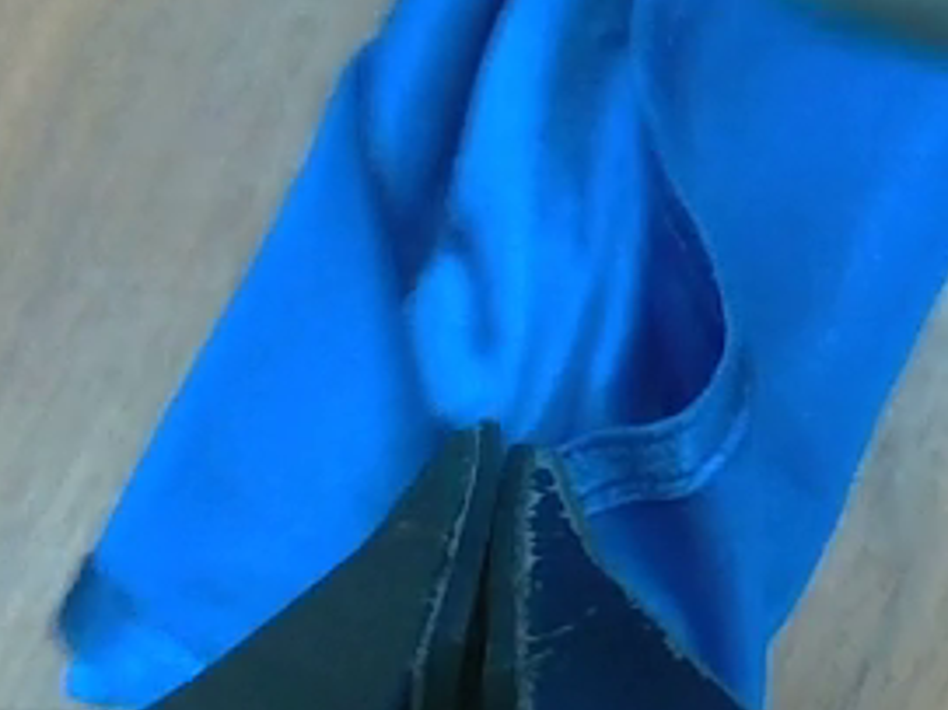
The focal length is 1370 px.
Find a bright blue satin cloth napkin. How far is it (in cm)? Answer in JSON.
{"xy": [631, 215], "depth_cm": 17.4}
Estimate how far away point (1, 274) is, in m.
0.180
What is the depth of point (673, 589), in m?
0.176
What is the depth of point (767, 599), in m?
0.180
